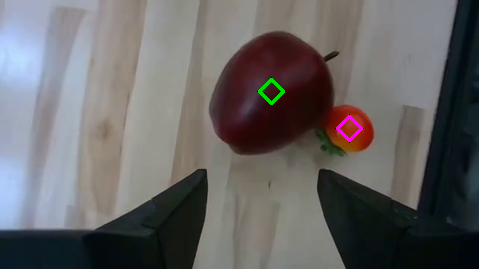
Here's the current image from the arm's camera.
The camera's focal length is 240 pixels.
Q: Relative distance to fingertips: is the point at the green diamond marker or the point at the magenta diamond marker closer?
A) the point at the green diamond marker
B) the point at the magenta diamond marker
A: A)
